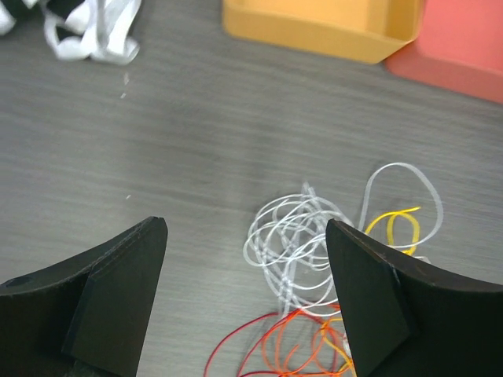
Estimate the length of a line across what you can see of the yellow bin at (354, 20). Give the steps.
Physical span ≈ 17.9 cm
Edge pixels: (228, 31), (417, 31)
Span in pixels = 417 − 228 = 189 px
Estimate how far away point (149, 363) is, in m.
0.32
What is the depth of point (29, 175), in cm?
29.8
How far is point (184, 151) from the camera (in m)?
0.32
